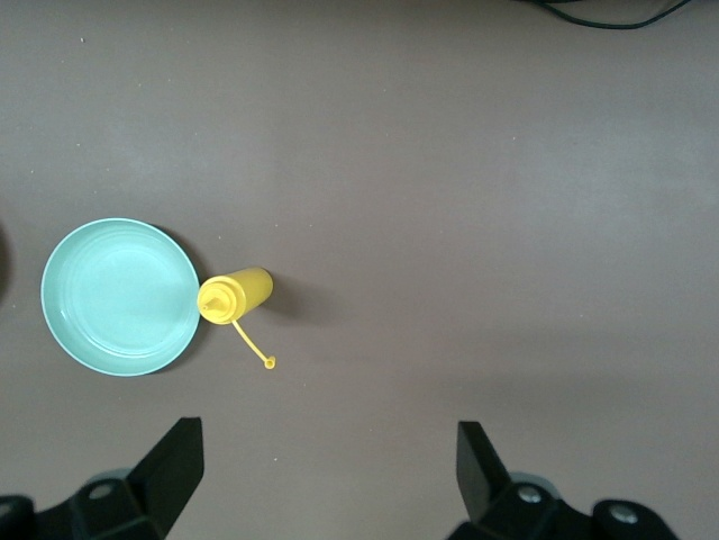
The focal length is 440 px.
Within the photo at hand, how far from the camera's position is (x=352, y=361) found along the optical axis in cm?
56.7

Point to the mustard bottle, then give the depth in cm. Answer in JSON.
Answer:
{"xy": [235, 296], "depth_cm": 41.7}

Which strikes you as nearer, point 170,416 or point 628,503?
point 628,503

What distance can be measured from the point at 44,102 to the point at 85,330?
0.948 feet

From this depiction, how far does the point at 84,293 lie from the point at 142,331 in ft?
0.285

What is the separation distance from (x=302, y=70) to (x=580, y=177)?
0.371 metres

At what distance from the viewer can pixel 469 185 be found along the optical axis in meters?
0.545

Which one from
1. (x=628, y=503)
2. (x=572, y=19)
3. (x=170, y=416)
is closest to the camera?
(x=628, y=503)

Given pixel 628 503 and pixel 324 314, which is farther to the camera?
pixel 324 314

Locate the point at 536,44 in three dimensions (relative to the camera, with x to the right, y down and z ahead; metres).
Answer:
(0.213, -0.279, 0.529)

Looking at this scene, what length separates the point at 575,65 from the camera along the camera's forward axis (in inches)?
20.90

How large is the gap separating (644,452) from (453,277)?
0.354m

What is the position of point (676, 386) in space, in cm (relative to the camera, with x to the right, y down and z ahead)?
(41.6, 15.1, 56.9)

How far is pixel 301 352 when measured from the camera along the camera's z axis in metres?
0.566

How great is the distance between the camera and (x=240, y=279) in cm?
45.5

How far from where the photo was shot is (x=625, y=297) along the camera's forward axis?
1.832ft

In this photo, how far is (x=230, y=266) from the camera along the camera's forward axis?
1.824ft

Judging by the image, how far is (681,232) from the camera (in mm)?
550
